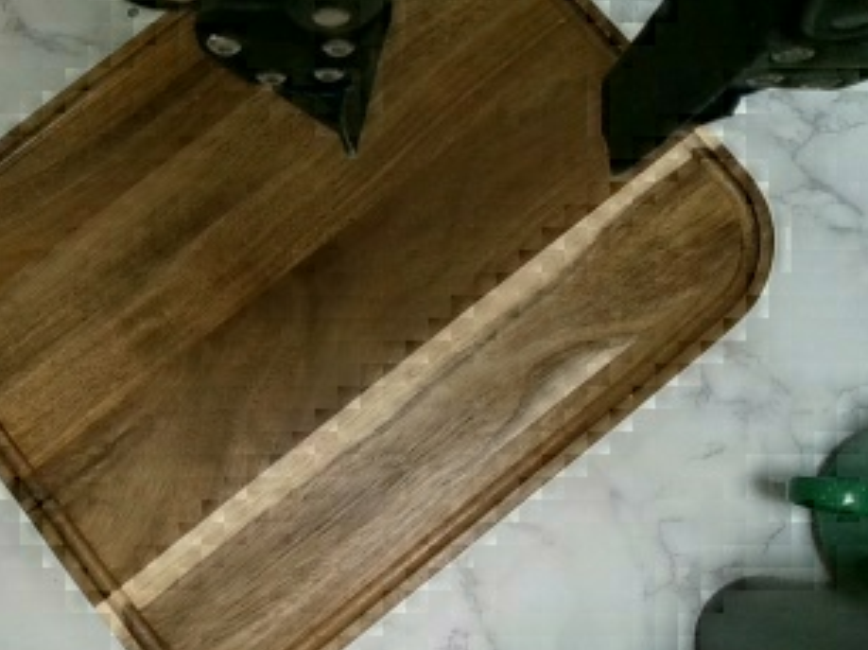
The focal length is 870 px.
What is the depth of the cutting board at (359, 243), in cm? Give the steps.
True size ≈ 39.6 cm
Endpoints: (27, 506), (619, 38)
Size in the image = sqrt((619 - 27)^2 + (506 - 38)^2) = 755 px
Distance = focal length * true size / size in the image = 870 * 39.6 / 755 = 45.6 cm
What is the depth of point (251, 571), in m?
0.432
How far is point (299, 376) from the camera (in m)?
0.446
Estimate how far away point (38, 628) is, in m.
0.444
